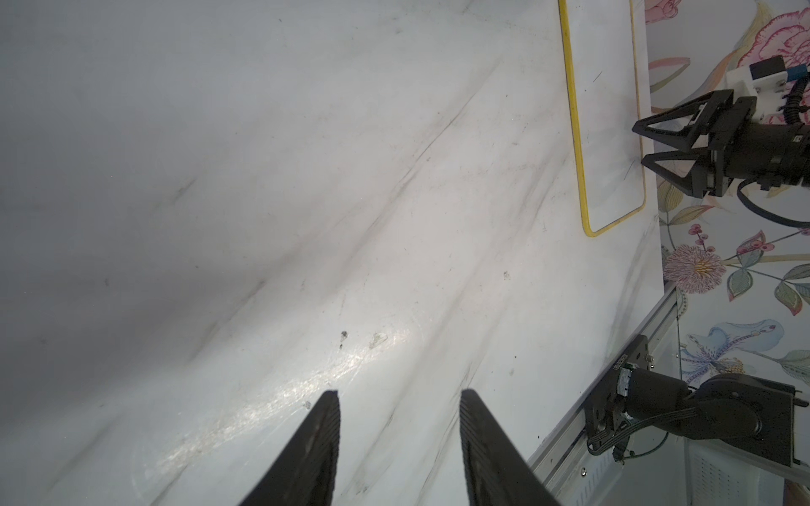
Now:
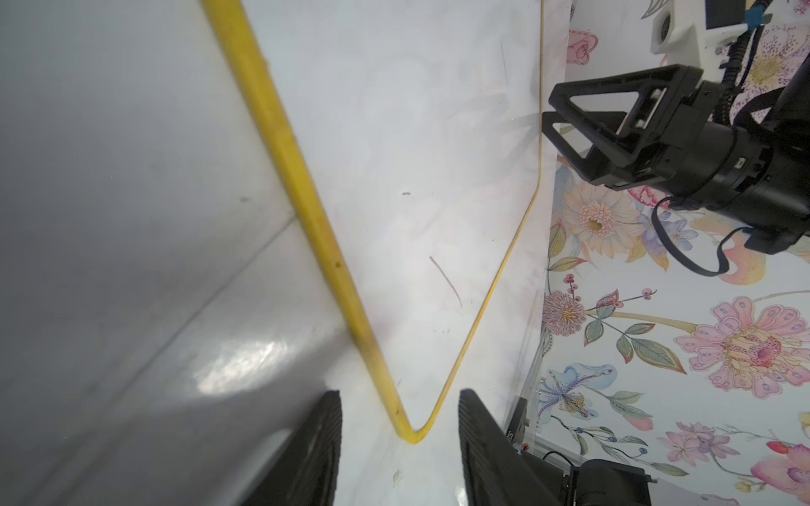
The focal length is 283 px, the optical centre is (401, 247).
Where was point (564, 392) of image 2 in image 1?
[714, 359]
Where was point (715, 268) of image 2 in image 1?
out of view
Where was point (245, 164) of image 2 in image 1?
[440, 100]
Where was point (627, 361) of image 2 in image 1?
[794, 312]
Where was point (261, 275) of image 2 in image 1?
[445, 138]
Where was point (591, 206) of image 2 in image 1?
hidden
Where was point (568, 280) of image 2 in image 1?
[695, 230]
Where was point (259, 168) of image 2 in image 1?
[444, 102]
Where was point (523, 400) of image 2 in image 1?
[641, 336]
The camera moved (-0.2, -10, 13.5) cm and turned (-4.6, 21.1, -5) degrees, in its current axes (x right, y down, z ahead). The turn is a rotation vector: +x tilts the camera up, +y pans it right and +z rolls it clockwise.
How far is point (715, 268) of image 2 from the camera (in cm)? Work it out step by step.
Same point in image 1: out of view, so can't triangulate
Depth ≈ 43.8 cm
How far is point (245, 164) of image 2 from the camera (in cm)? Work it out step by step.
Same point in image 1: (440, 100)
Lens distortion: small, but non-square pixels can throw off triangulation
Depth ≈ 6.3 cm
